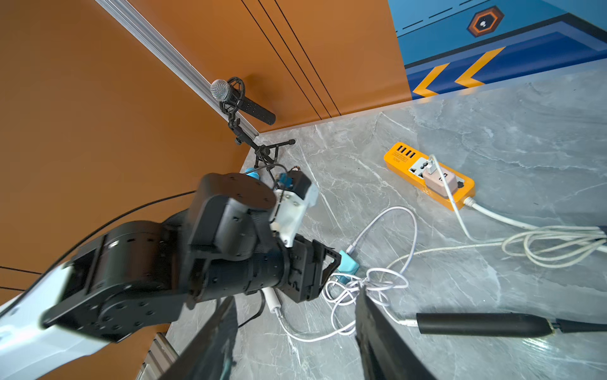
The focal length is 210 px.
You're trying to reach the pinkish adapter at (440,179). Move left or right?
right
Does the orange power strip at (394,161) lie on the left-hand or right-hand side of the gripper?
right
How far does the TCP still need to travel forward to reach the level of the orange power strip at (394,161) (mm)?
348 mm
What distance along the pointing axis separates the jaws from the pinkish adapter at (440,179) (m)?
0.232 m
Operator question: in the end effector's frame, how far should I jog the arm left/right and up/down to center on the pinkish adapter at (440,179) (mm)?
right by 216 mm / down by 49 mm
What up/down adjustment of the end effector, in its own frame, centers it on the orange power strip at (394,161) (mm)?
down by 64 mm
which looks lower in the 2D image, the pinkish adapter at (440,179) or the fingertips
the fingertips
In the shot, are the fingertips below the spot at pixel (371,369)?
no
